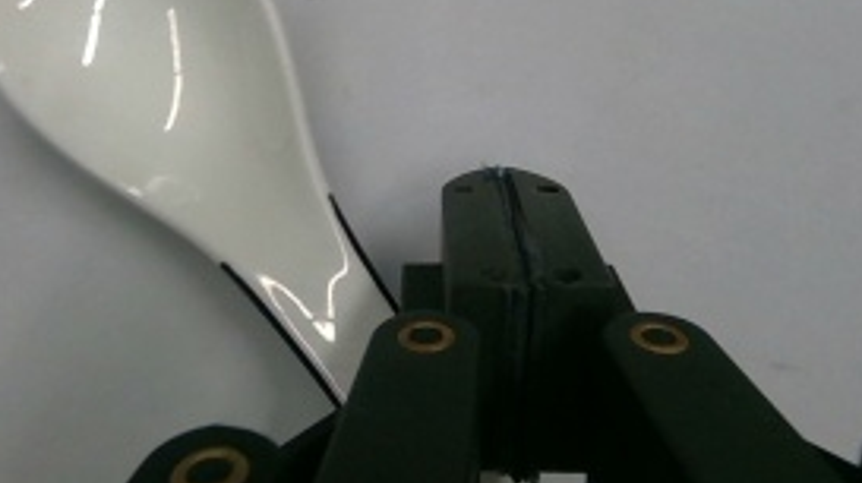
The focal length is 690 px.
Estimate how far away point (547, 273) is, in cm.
7.7
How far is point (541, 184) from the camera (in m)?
0.094
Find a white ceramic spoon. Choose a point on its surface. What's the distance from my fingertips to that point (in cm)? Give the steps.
Where the fingertips would meet: at (497, 228), depth ≈ 11.4 cm
White ceramic spoon: at (121, 14), depth ≈ 9.3 cm
Ahead = object depth − fingertip depth = 9.3 − 11.4 = -2.1 cm
Right of the fingertips ≈ -5.3 cm
Down from the fingertips ≈ -3.0 cm
Total distance = √(ahead² + right² + down²) = √((-2.1)² + (-5.3)² + (-3.0)²) = 6.4 cm
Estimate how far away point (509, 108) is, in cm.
12.7
